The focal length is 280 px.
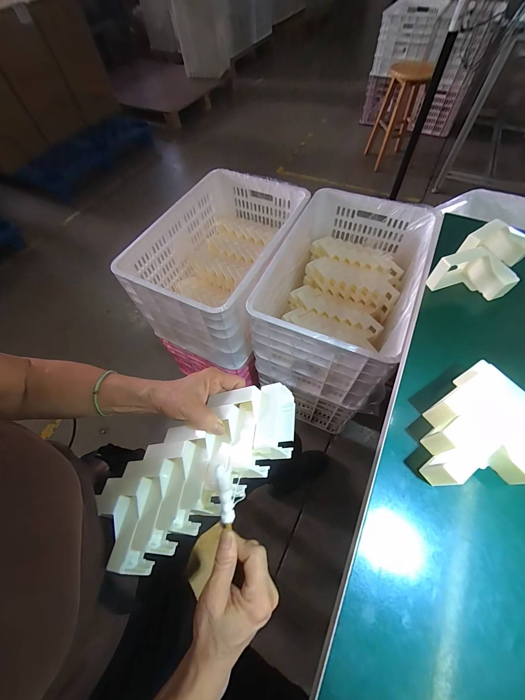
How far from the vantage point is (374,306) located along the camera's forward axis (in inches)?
34.39

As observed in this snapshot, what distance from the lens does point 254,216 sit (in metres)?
1.012

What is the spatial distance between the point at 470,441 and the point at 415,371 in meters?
0.122

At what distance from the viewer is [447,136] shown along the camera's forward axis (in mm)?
2075

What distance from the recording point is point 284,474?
0.973 metres

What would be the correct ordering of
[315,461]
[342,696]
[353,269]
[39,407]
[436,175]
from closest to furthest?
[342,696] → [39,407] → [353,269] → [315,461] → [436,175]

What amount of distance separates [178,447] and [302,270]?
78.0cm

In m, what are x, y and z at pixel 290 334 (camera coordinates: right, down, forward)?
(0.065, -0.035, 0.627)

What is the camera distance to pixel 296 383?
0.838m

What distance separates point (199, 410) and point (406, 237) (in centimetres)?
86.5

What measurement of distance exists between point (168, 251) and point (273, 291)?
1.278ft

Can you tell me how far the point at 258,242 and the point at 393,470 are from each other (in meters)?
0.816

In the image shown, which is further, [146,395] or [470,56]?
[470,56]

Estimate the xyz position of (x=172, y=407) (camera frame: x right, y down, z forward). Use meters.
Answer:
(-0.108, 0.069, 0.329)

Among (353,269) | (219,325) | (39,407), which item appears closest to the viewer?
(39,407)

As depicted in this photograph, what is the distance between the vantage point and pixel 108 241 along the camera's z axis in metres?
1.786

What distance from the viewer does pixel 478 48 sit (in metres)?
1.570

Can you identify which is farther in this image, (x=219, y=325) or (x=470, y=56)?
(x=470, y=56)

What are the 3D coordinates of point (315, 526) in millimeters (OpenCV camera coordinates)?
(173, 574, 900)

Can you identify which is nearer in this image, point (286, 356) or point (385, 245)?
point (286, 356)

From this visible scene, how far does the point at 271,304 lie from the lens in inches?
29.83

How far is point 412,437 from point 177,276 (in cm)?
86.2

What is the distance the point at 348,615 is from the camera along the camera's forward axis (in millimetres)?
262
